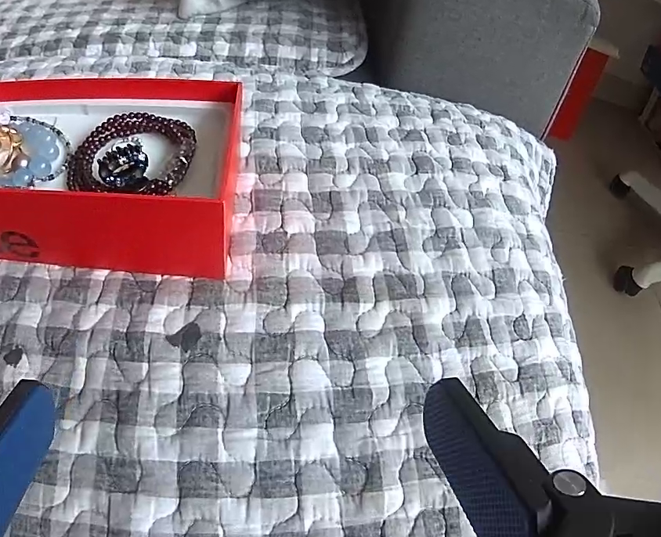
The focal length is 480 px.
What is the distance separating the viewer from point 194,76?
0.352 meters

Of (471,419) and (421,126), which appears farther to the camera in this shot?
(421,126)

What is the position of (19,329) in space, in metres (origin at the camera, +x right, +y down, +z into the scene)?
(-0.151, 0.032, 0.200)

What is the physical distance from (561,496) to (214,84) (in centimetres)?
24.8

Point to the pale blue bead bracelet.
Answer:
(42, 162)

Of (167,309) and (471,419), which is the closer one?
(471,419)

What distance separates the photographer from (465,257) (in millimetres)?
279

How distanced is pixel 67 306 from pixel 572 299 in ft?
2.753

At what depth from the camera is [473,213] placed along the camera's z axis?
300 millimetres

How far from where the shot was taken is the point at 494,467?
0.270 ft

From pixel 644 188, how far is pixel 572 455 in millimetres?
1004

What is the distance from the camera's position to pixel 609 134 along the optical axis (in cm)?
124.2

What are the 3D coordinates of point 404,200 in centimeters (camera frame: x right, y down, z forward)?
(4.7, -4.2, 29.7)

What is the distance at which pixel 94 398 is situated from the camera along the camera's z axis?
19.0 centimetres

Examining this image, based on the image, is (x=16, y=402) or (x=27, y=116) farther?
(x=27, y=116)

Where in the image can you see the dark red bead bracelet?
(140, 146)

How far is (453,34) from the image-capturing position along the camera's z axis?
37.3 centimetres

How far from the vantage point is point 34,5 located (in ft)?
1.411

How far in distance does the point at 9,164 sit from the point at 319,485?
22.2 centimetres
